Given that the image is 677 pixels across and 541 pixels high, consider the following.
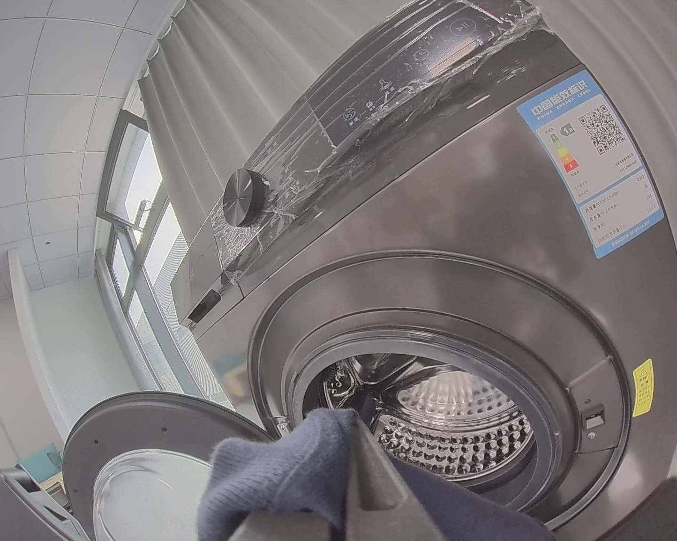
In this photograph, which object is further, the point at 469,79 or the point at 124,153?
the point at 124,153

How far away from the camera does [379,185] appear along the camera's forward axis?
174 millimetres

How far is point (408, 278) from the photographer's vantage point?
18.7 centimetres

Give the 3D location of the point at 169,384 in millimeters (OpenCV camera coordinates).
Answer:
(-2037, 1357, 2367)

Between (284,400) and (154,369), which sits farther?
(154,369)

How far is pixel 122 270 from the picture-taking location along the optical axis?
2.459 meters

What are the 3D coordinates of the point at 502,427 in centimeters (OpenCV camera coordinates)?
(31.3, 29.1, 35.0)

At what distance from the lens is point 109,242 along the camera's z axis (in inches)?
95.27

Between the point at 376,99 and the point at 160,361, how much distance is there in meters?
3.308

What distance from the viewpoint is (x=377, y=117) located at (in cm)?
15.4

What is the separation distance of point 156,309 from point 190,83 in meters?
2.310

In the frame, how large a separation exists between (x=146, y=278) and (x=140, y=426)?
111.85 inches

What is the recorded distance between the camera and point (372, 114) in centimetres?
15.6

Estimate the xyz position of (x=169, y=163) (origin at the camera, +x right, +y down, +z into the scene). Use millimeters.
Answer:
(-976, -640, 1175)

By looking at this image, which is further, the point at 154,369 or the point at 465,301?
the point at 154,369

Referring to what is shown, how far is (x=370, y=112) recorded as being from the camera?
0.517 ft

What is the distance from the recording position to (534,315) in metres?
0.144

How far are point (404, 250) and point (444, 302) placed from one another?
0.051 metres

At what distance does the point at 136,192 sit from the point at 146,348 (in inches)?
79.72

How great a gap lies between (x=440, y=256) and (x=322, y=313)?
12.6 cm

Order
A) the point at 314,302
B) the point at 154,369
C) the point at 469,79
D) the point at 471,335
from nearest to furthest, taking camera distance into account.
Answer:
the point at 469,79 → the point at 471,335 → the point at 314,302 → the point at 154,369

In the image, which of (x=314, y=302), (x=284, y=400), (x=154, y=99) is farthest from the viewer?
(x=154, y=99)

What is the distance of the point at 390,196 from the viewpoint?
6.80 inches
